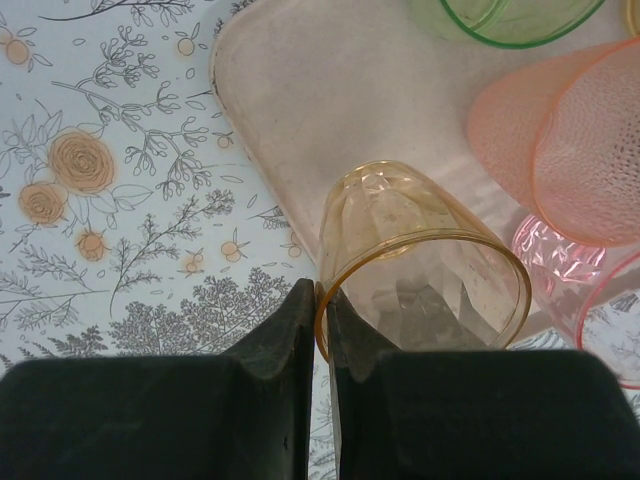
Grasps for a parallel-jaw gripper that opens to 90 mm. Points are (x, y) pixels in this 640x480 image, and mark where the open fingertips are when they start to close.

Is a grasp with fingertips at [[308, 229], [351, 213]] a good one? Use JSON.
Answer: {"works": false, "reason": "misses"}

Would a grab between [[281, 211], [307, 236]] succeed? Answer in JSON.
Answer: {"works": false, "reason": "too_narrow"}

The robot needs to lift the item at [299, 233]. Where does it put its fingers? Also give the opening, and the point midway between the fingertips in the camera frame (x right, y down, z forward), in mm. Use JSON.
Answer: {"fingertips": [[279, 235], [314, 218]], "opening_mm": 26, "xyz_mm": [-12, -9, 254]}

